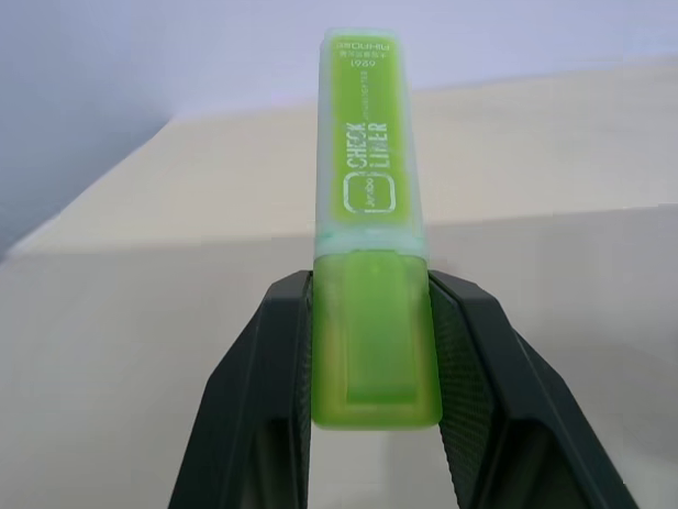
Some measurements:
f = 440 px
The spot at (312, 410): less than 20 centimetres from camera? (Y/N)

Y

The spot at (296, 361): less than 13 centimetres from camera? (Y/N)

Y

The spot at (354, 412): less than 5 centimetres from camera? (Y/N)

N

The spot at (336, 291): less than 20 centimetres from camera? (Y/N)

Y

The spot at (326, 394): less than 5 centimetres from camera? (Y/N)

N

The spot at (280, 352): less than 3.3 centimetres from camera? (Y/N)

N

